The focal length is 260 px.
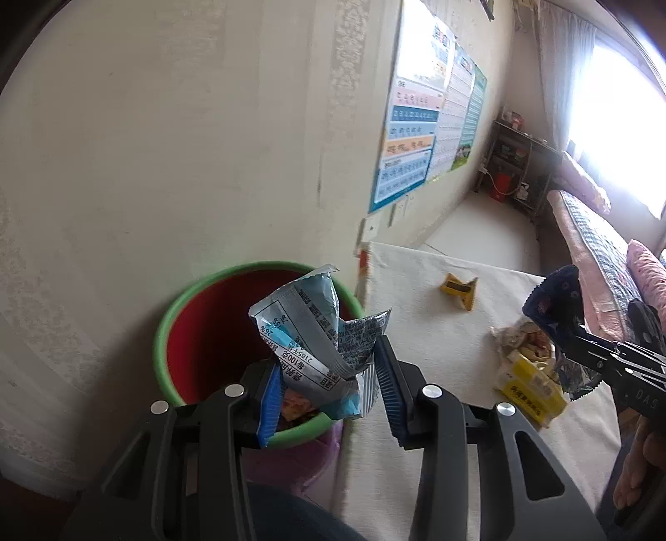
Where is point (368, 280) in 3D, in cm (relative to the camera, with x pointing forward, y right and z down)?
(37.6, 5.2, 0.0)

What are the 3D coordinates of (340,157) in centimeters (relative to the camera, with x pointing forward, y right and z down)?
(42.9, 1.3, -22.5)

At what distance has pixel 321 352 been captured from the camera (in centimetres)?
10.7

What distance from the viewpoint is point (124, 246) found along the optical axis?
209 mm

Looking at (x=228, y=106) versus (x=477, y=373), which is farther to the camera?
(x=477, y=373)

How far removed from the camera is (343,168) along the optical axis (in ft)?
1.486

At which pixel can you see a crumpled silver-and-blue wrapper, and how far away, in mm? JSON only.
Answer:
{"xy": [309, 333], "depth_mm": 110}

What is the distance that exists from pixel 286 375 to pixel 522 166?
2.598 meters

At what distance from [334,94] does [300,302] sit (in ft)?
1.205

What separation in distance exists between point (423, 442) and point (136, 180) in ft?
0.978

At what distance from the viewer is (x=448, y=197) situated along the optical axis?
130.0cm

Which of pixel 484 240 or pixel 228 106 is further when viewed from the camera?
pixel 484 240

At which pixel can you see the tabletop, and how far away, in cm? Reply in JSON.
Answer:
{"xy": [416, 316], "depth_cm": 33.8}

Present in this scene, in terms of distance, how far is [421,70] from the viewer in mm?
447

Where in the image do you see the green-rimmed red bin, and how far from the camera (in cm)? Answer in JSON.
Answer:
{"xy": [207, 333], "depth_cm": 34.0}

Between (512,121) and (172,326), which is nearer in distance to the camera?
(172,326)

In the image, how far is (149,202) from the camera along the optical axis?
21.2 centimetres

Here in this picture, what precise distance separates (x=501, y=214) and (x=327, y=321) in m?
2.215

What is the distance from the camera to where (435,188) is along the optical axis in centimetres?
101.3

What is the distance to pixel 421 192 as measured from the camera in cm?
87.4
